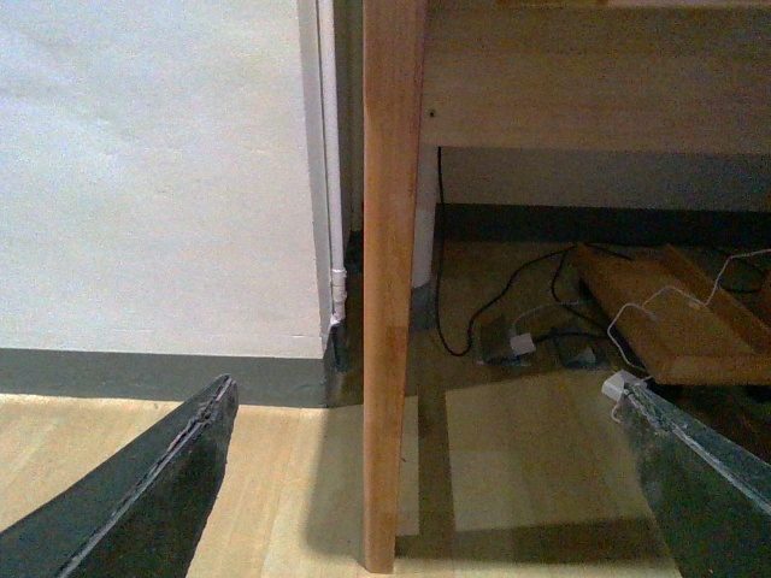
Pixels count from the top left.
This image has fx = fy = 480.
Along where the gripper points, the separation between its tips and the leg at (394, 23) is 10 inches.
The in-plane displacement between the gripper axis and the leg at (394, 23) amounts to 0 inches left and 3 inches up.
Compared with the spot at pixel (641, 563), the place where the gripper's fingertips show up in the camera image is higher.
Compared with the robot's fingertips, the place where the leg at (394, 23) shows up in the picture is higher.
